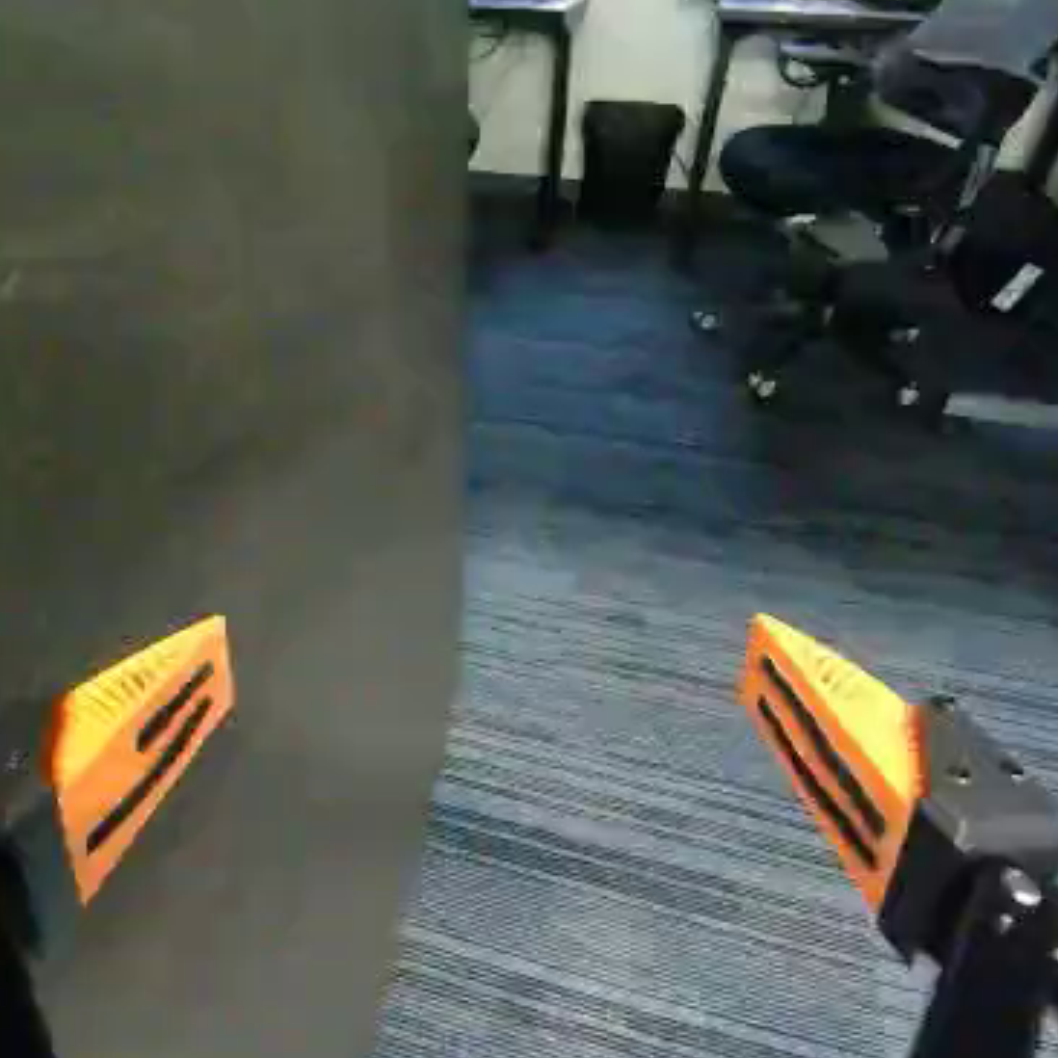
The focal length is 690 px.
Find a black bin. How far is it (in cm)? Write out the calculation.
Location: (628, 134)
Edge pixels: (586, 162), (670, 166)
Size in the image = sqrt((670 - 586)**2 + (166 - 162)**2) = 84 px
Physical size ~ 31.2 cm
Distance from the camera = focal length * physical size / size in the image = 690 * 31.2 / 84 = 256.3 cm
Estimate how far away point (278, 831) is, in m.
0.39
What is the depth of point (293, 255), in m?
0.31
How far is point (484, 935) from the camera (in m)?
0.85
